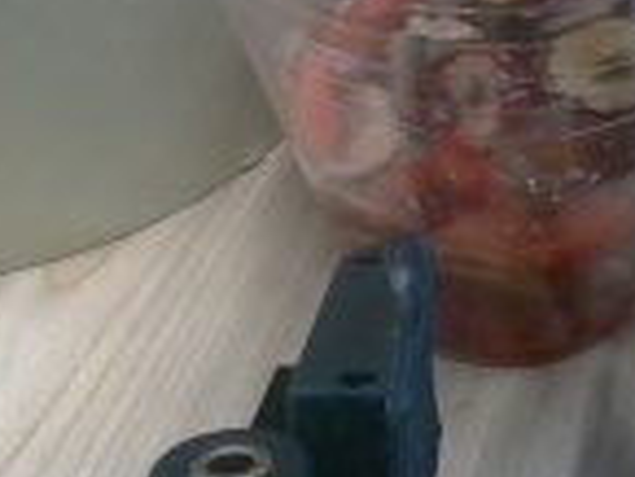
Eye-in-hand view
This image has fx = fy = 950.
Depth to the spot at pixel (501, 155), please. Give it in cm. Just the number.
10.2
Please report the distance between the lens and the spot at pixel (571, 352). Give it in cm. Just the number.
12.4
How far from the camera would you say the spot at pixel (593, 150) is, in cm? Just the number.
9.3
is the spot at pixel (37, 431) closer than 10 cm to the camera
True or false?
false
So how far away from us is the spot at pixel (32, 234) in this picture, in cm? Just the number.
14.8
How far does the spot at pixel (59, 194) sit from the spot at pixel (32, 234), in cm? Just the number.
0.8
